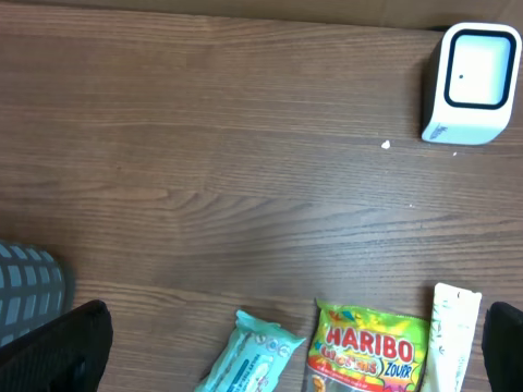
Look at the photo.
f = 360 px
remaining stroke from fingertips to the white tube: 23.8 cm.
the white tube L/R of the gripper: Right.
tool tip to the teal packet: 33.1 cm.
